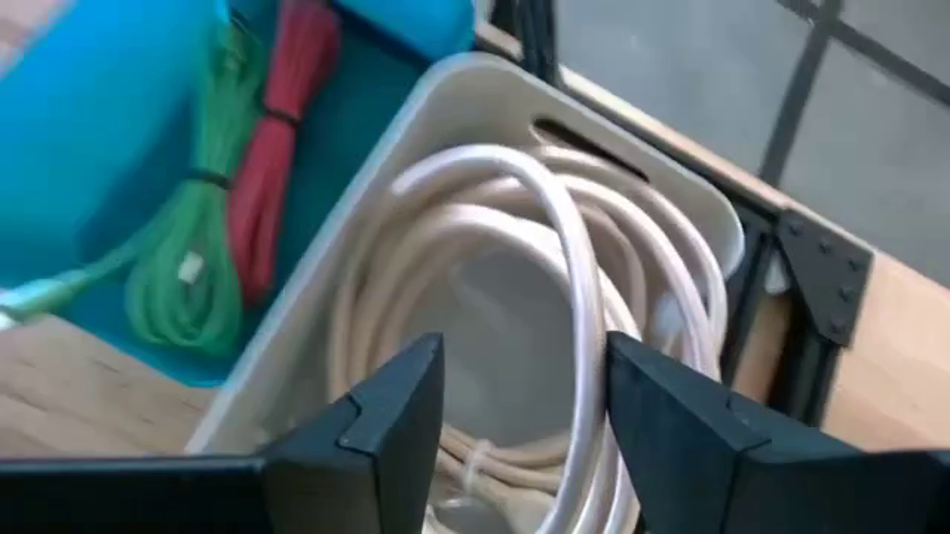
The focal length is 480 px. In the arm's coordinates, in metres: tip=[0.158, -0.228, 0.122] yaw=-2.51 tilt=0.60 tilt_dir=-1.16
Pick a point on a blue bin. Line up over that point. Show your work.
Blue bin: at (89, 119)
Where the gripper would land: (468, 365)
Gap right in the image ≈ -0.160 m
Gap up in the image ≈ 0.096 m
Image right, in the arm's axes = (cos(yaw), sin(yaw)) = (cos(-2.51), sin(-2.51)) = (-0.807, -0.590)
Image up, in the arm's axes = (-sin(yaw), cos(yaw)) = (0.590, -0.807)
Move = gap right · image right + gap up · image up = -0.160 · (-0.807, -0.590) + 0.096 · (0.590, -0.807) = (0.186, 0.017) m
New position = tip + move = (0.158, -0.228) + (0.186, 0.017) = (0.344, -0.211) m
Distance to move = √(0.186² + 0.017²) = 0.187 m
Lined up to begin with (within 0.02 m)? 0.187 ≥ 0.02, so no
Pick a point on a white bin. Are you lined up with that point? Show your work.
White bin: at (624, 149)
Where the gripper would land: (468, 365)
Gap right in the image ≈ 0.053 m
Gap up in the image ≈ 0.083 m
Image right, in the arm's axes = (cos(yaw), sin(yaw)) = (cos(-2.51), sin(-2.51)) = (-0.807, -0.590)
Image up, in the arm's axes = (-sin(yaw), cos(yaw)) = (0.590, -0.807)
Move = gap right · image right + gap up · image up = 0.053 · (-0.807, -0.590) + 0.083 · (0.590, -0.807) = (0.006, -0.098) m
New position = tip + move = (0.158, -0.228) + (0.006, -0.098) = (0.164, -0.326) m
Distance to move = √(0.006² + (-0.098)²) = 0.098 m
Lined up (within 0.02 m)? 0.098 ≥ 0.02, so no
